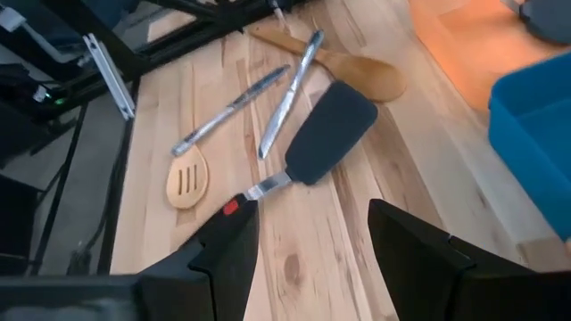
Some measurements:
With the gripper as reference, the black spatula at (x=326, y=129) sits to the right.
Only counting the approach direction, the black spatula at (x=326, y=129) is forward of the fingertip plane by 225 mm.
